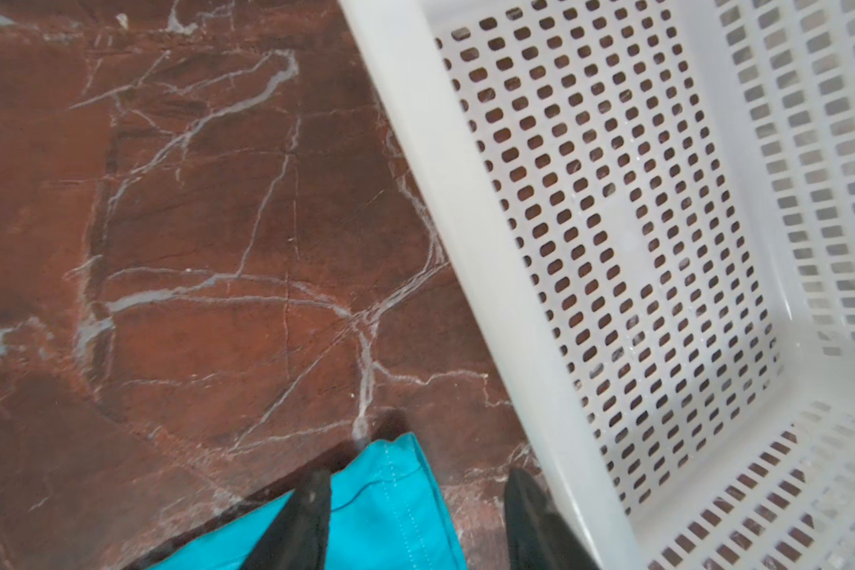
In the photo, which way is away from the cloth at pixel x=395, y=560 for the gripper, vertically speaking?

up

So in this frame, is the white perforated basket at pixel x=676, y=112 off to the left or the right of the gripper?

right

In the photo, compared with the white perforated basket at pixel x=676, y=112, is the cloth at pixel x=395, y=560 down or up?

down

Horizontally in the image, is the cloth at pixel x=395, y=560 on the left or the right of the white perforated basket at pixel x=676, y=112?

left

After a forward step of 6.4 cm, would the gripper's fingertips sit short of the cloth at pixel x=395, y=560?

No

